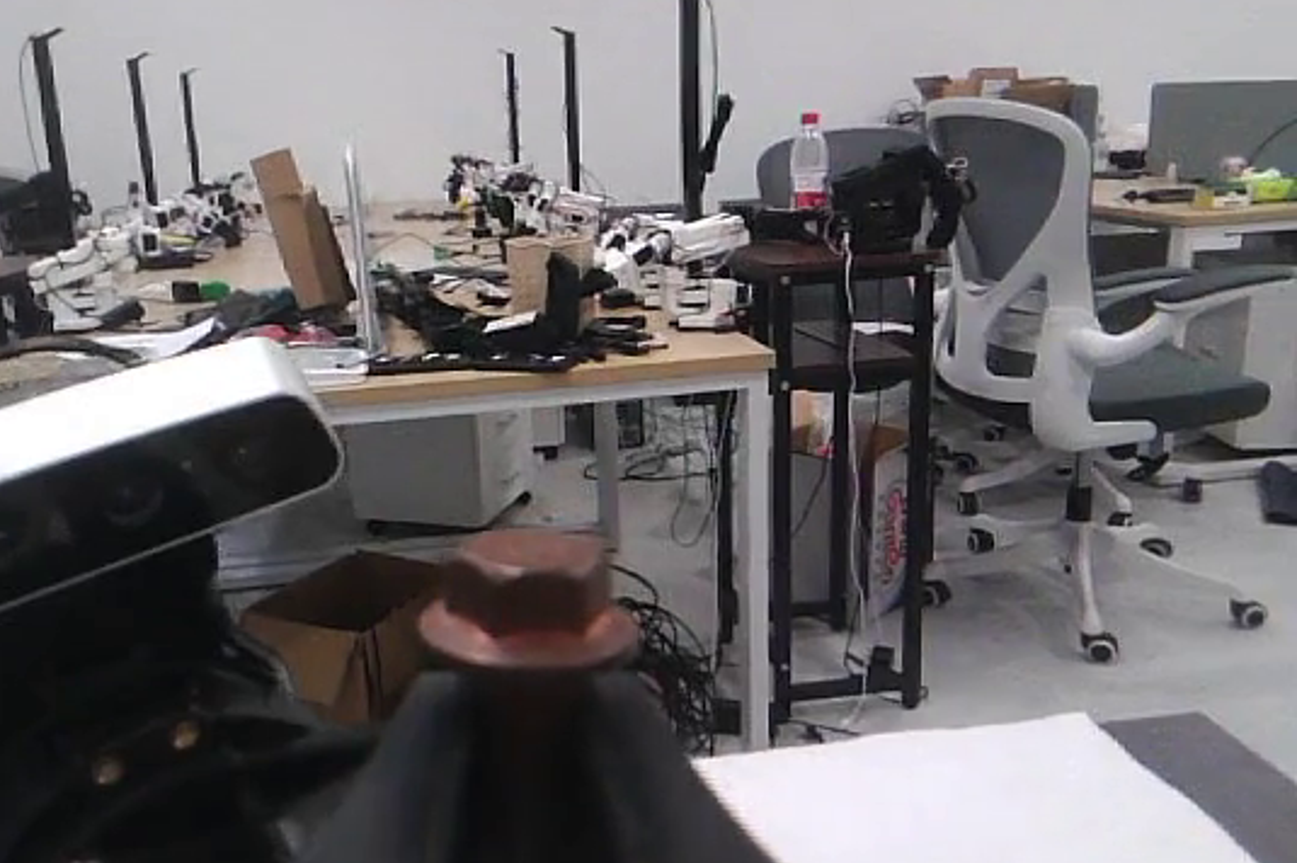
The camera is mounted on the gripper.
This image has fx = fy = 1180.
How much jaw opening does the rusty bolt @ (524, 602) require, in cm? about 1.7cm
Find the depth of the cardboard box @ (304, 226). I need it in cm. about 215.3cm
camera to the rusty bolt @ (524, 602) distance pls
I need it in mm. about 107mm
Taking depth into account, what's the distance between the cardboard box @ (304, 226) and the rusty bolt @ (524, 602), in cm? about 212.2cm
